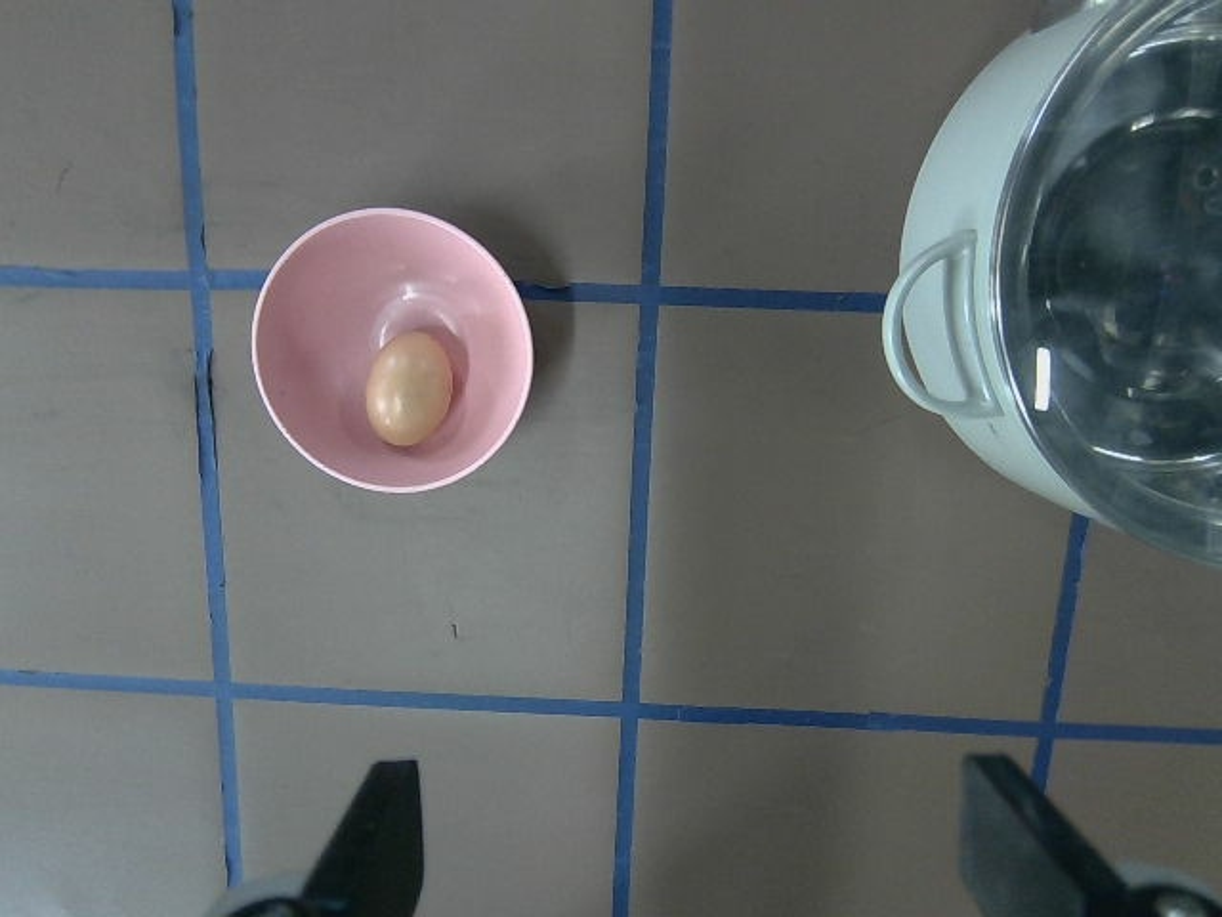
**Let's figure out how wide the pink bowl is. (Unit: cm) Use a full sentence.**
The span of the pink bowl from edge to edge is 13.2 cm.

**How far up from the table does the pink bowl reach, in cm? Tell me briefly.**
The pink bowl stands 5.5 cm high.

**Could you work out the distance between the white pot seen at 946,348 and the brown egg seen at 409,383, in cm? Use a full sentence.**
Taking depth into account, the white pot seen at 946,348 and the brown egg seen at 409,383 are 25.4 cm apart.

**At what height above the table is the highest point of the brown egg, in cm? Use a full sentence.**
Measured up from the table, the highest point of the brown egg is at 3.5 cm.

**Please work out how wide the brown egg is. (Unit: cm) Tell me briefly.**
In reality, the brown egg is 4.2 cm wide.

